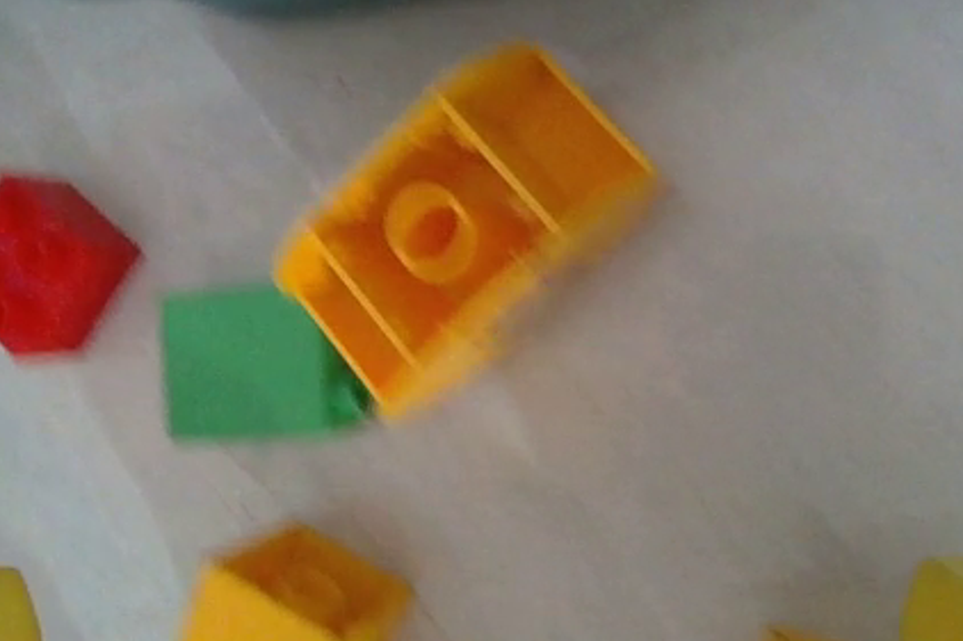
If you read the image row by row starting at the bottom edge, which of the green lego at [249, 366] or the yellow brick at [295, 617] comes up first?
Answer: the yellow brick
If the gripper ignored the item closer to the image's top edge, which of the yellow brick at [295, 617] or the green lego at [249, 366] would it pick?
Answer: the yellow brick
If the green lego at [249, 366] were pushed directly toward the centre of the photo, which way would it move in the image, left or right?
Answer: right
